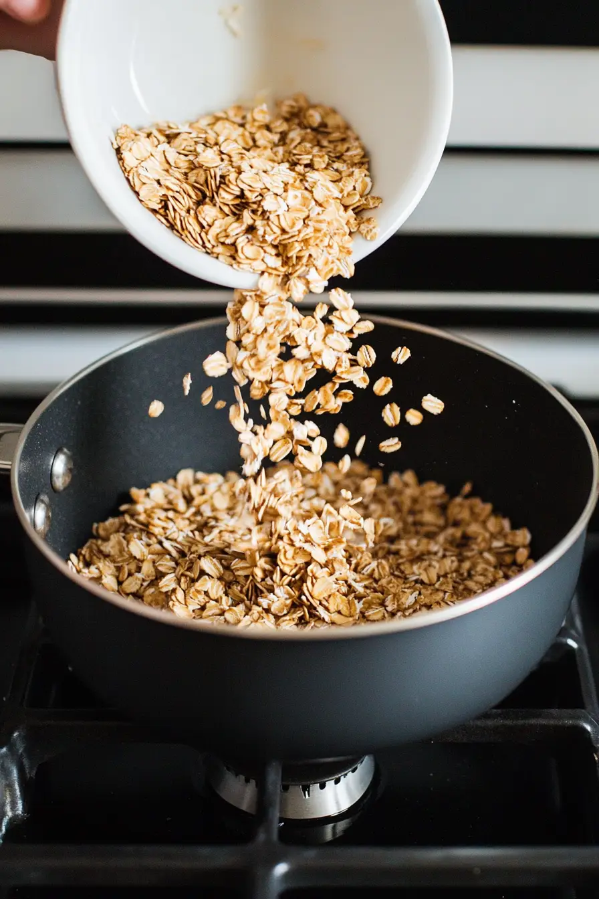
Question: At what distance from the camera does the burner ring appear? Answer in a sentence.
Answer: The depth is 0.533m.

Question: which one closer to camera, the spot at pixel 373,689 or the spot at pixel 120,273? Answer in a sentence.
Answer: The spot at pixel 373,689 sits closer.

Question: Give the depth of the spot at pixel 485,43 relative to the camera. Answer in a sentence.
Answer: Its depth is about 0.614m.

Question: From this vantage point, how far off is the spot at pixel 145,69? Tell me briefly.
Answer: About 0.564m from the camera.

